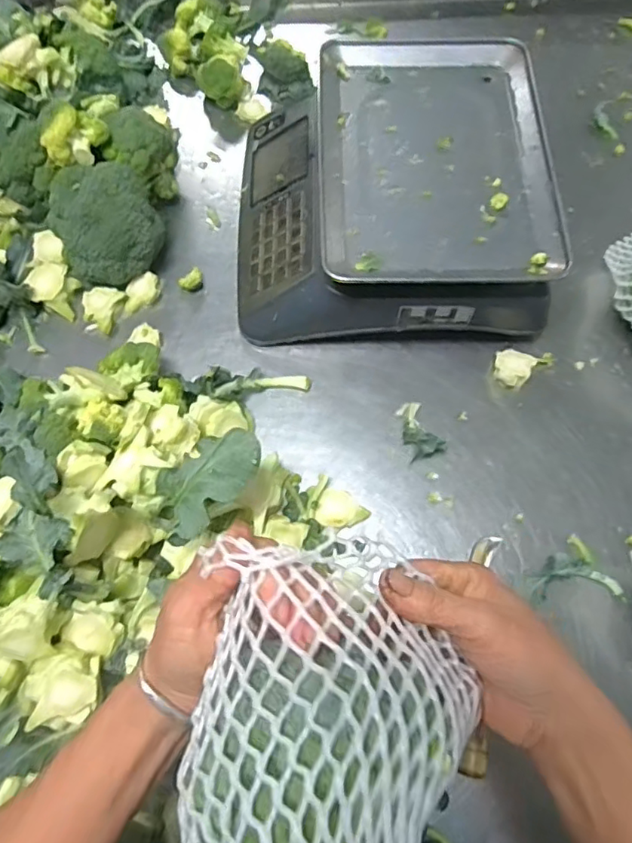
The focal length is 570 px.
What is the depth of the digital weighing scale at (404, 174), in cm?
63.9
